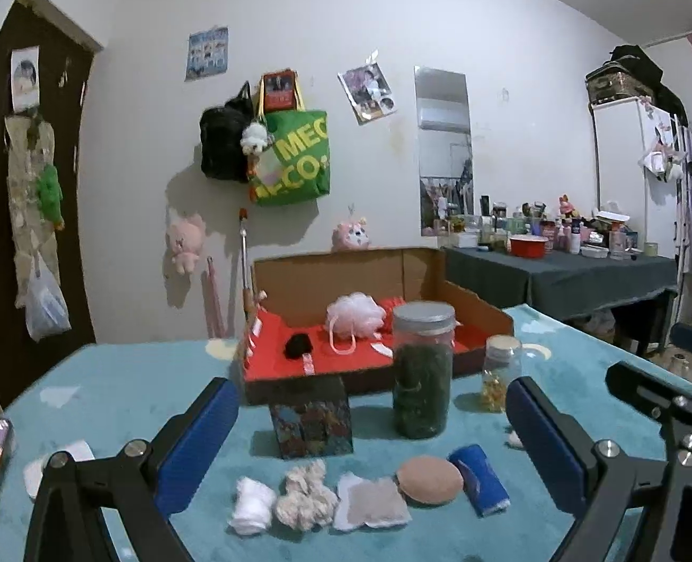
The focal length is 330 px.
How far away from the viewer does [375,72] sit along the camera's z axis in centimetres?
129.8

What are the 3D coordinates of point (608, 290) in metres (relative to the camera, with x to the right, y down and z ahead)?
(0.984, 0.030, 0.931)

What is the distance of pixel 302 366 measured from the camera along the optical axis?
444 millimetres

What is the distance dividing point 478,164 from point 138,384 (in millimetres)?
1609

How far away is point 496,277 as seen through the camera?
1027 millimetres

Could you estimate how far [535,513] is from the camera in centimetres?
16.2

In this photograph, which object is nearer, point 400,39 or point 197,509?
point 197,509

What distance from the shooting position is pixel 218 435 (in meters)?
0.091

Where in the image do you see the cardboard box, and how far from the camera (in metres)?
[348, 274], 0.596 metres

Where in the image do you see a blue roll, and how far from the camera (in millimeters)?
(478, 479), 200 millimeters

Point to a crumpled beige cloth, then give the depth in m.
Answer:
(307, 497), 0.187 m

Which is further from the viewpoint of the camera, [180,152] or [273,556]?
[180,152]

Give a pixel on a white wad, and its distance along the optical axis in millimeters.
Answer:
(251, 499), 186 millimeters

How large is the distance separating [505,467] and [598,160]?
219.0 centimetres

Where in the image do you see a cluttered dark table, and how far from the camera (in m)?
(561,269), 0.899 m

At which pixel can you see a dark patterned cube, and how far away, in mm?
[311, 420], 253 mm

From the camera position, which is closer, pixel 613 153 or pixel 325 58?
pixel 325 58

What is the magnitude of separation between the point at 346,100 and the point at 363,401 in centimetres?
135.1

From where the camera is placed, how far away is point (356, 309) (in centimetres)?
50.7

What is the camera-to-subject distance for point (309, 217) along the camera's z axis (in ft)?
4.566

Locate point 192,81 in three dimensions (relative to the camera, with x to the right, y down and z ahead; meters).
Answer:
(-0.731, -0.923, 1.181)

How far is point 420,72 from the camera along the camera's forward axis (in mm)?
1323

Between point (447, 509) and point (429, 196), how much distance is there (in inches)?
55.90
